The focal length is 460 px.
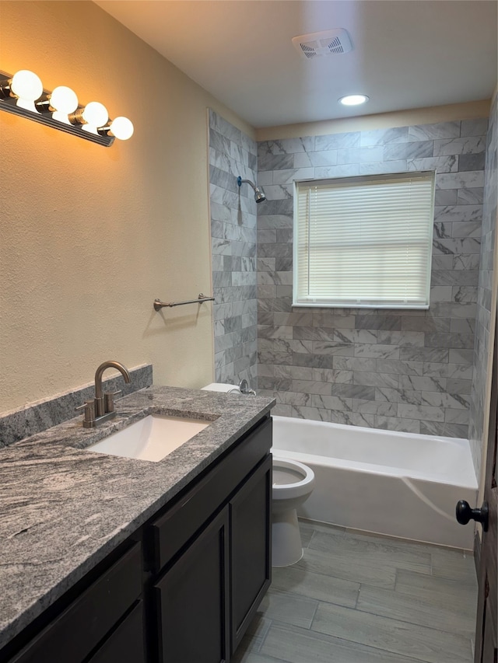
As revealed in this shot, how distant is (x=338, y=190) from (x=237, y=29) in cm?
154

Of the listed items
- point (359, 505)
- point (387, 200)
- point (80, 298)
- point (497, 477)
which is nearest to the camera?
point (497, 477)

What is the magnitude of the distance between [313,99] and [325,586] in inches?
106

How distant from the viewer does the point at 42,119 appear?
1.48 meters

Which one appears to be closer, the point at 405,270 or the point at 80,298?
the point at 80,298

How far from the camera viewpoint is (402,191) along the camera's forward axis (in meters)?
3.16

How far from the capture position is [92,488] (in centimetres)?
116

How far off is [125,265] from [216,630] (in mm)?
1439

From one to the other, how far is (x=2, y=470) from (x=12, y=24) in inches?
53.2

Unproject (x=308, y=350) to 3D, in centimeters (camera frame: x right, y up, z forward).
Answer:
(45, -15, 351)

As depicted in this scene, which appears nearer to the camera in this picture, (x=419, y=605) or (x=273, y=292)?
(x=419, y=605)

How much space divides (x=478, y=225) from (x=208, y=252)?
174 centimetres

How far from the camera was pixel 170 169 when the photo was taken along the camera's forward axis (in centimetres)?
233

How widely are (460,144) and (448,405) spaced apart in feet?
5.64

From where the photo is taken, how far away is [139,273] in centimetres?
212

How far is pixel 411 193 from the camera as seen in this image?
314 centimetres

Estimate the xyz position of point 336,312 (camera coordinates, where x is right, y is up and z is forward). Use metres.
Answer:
(0.65, 0.14, 3.40)

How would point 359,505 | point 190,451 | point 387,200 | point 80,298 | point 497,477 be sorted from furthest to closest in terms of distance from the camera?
1. point 387,200
2. point 359,505
3. point 80,298
4. point 190,451
5. point 497,477

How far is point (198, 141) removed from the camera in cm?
260

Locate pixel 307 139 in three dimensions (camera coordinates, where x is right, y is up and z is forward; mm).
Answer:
(420, 1373, 3283)

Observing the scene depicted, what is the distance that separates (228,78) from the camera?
2.48m

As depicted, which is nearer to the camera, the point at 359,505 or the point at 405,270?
the point at 359,505

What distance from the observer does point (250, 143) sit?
3.30 meters
